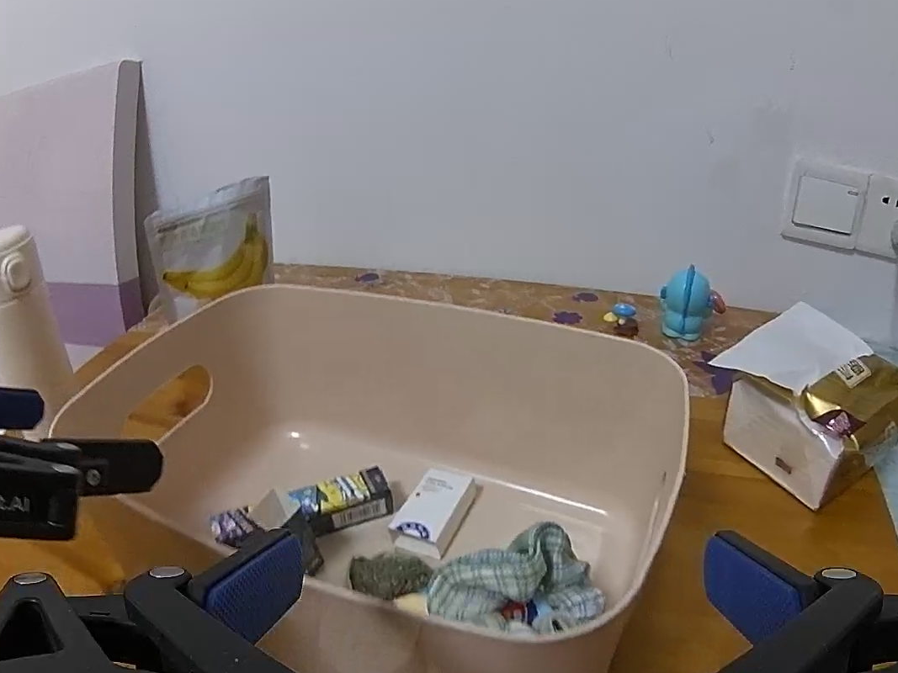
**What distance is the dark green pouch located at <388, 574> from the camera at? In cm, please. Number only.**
30.4

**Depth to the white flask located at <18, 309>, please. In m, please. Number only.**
0.357

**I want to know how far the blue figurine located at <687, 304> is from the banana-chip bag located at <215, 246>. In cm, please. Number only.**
43.6

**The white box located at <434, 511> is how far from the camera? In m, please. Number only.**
0.367

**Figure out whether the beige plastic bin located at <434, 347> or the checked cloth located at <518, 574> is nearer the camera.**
checked cloth

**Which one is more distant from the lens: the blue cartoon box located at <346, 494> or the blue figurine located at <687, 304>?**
blue figurine

